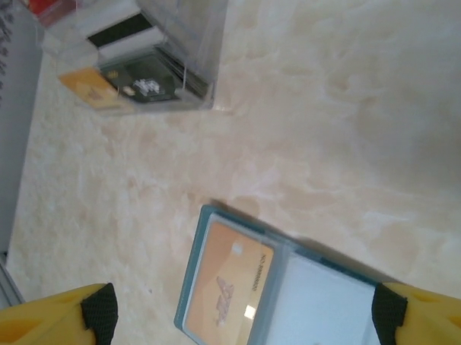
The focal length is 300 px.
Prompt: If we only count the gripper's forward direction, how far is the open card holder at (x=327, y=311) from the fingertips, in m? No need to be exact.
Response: 0.05 m

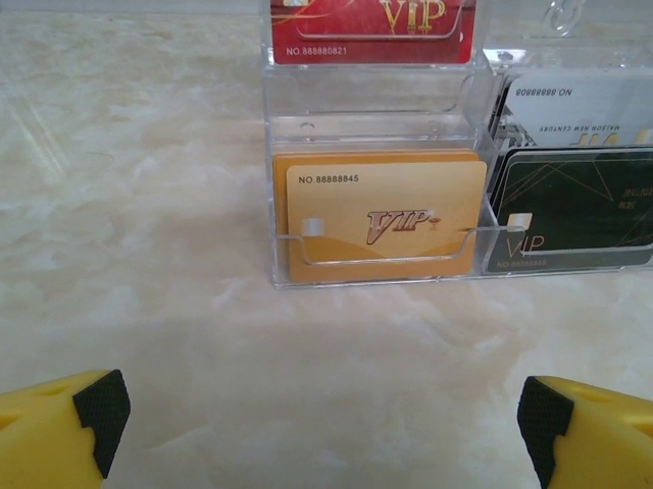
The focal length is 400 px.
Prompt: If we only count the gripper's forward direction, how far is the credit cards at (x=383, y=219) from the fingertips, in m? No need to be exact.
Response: 0.09 m

